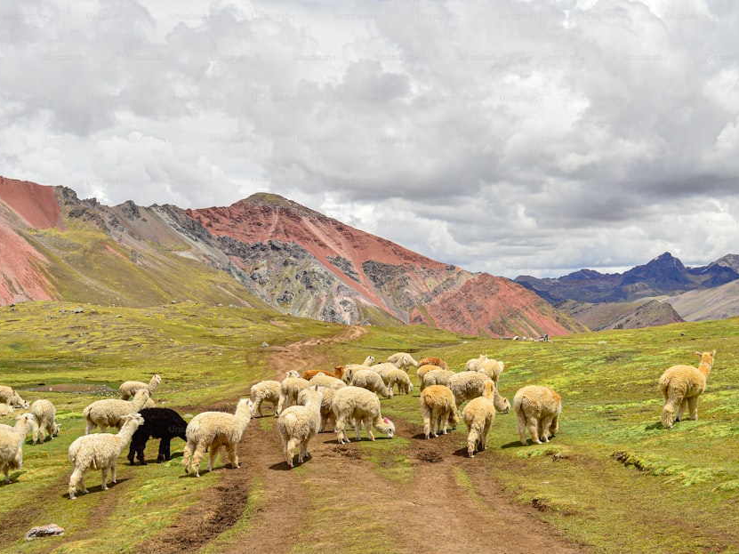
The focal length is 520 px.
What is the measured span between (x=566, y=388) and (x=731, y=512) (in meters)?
31.4

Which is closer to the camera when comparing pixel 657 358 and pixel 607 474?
pixel 607 474

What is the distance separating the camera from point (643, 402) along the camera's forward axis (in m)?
35.4

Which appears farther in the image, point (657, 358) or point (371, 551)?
point (657, 358)

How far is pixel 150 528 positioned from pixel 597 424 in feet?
83.4

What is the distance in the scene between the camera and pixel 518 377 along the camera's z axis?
55.5 m

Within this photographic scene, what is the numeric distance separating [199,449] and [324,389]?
36.0 feet

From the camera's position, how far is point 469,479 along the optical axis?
23.1 metres

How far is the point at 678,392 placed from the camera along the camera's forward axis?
2691 cm

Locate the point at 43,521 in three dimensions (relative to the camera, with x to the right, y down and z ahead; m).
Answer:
(-12.48, 9.37, 19.34)

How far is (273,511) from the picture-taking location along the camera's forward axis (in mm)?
18944

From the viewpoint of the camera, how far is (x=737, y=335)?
6996 cm

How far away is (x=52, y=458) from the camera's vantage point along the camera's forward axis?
2953cm

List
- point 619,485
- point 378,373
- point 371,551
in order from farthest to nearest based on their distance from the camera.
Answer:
point 378,373, point 619,485, point 371,551

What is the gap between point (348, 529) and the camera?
16.1m

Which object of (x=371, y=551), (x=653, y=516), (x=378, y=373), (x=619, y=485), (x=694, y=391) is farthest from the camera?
(x=378, y=373)

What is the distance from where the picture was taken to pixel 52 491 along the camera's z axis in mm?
23311

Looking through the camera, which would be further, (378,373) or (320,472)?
(378,373)

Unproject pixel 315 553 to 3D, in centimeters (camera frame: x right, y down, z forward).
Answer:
(-153, 774, 1449)

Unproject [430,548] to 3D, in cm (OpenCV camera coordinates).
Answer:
(167, 744, 1435)

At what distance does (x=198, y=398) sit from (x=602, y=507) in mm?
47932

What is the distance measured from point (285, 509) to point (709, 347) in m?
52.9

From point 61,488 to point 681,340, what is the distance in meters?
74.2
